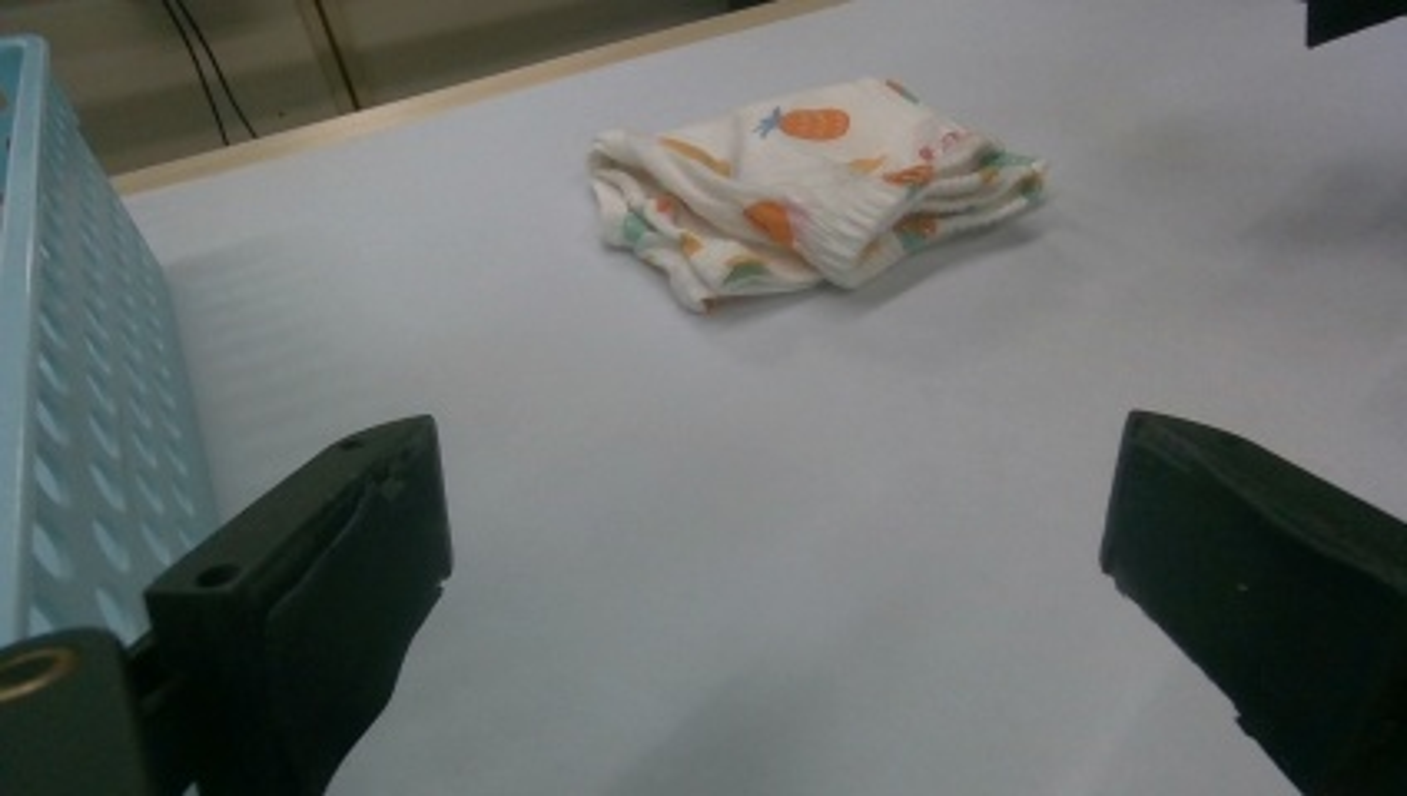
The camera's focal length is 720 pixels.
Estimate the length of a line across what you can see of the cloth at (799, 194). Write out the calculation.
Real span ~ 15.1 cm
Opposite edges: (605, 234), (1009, 152)
Span in the image = sqrt((1009 - 605)**2 + (234 - 152)**2) = 412 px
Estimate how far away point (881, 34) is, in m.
0.449
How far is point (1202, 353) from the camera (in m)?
0.216
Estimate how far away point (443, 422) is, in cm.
21.0
